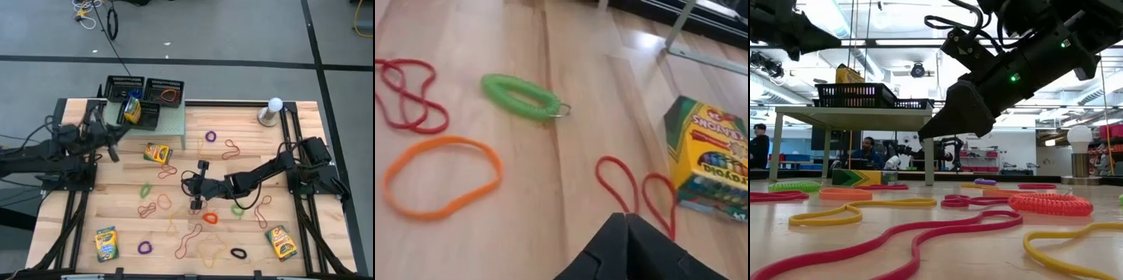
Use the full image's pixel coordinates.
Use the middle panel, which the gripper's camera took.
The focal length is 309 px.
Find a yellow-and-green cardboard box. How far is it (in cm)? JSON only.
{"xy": [715, 157], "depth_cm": 24.7}
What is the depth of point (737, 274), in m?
0.216
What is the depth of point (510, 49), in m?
0.282
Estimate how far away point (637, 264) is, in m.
0.081
